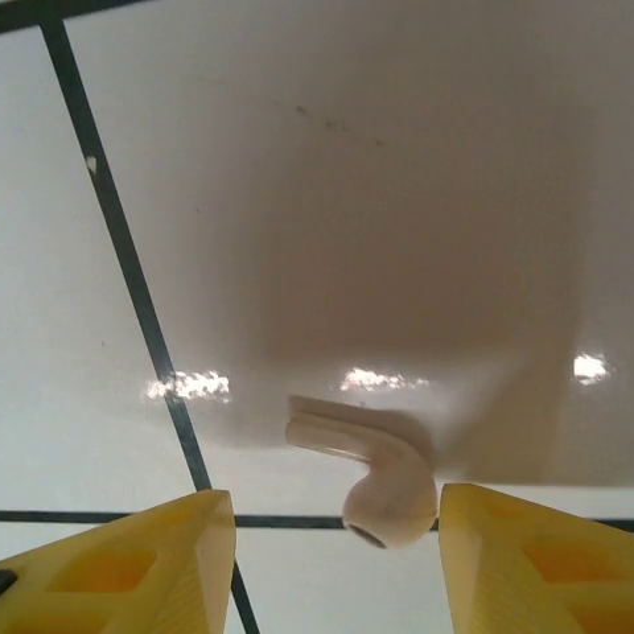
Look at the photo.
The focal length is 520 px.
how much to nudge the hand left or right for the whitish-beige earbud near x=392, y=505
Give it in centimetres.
right 1.0 centimetres

